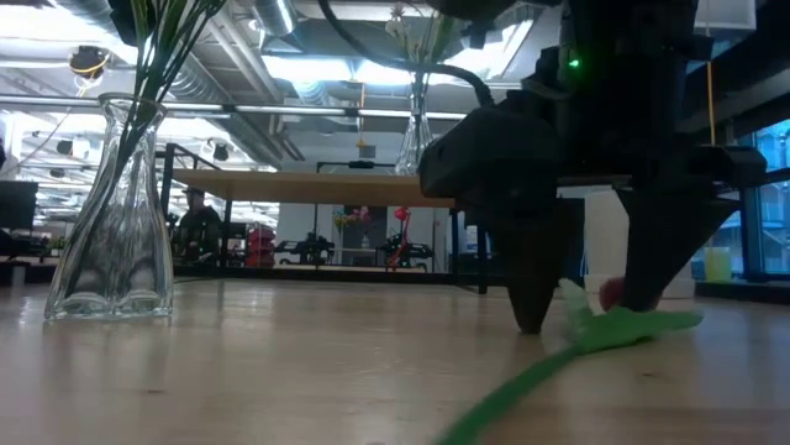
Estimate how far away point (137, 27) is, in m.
0.457
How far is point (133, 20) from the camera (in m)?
0.450
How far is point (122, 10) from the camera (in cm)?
43.4
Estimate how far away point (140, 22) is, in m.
0.453
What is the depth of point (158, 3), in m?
0.464
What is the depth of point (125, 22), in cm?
42.3
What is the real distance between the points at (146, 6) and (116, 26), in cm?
5.6
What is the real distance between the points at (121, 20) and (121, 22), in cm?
0.3
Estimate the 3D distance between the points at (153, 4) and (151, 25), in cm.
2.4
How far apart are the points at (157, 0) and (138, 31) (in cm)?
4.2
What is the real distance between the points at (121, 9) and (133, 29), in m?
0.025
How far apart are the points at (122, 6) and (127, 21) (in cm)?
2.4
